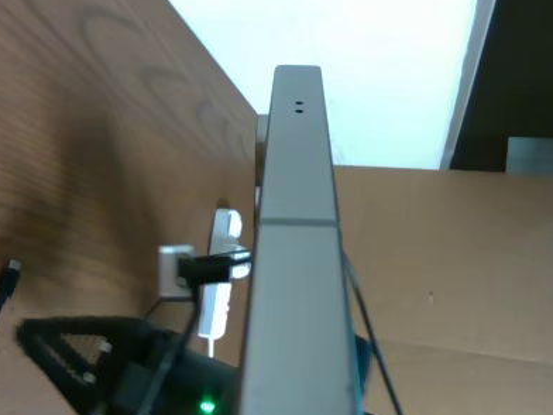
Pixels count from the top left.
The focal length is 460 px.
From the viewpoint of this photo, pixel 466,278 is 38.8 in away.
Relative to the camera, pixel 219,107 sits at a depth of 28.5 in.
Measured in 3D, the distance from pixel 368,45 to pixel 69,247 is 17.3 in.
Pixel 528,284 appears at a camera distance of 37.2 in.
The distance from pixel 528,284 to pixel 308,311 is 40.3 in.
